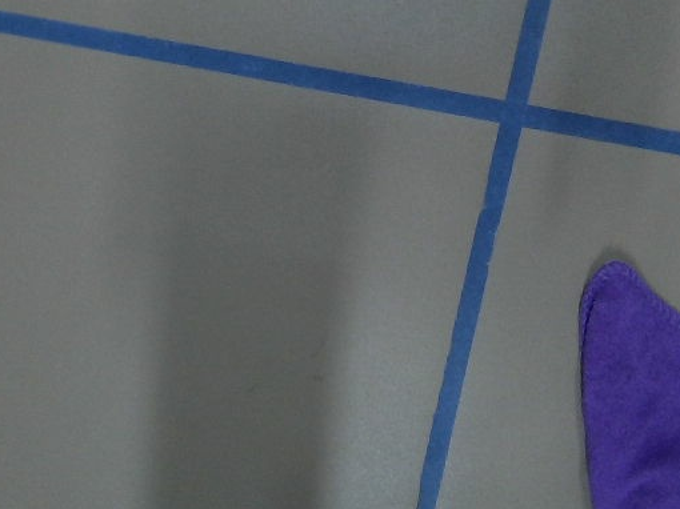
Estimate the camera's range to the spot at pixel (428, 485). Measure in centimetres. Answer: 29.3
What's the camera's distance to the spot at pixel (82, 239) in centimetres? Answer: 29.8
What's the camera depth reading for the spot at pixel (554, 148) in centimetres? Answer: 26.8
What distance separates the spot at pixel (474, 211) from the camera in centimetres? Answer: 27.6
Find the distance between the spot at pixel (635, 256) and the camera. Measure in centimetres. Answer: 27.1
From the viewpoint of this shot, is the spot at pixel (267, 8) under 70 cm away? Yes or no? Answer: Yes.
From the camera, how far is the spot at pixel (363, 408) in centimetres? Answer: 29.2
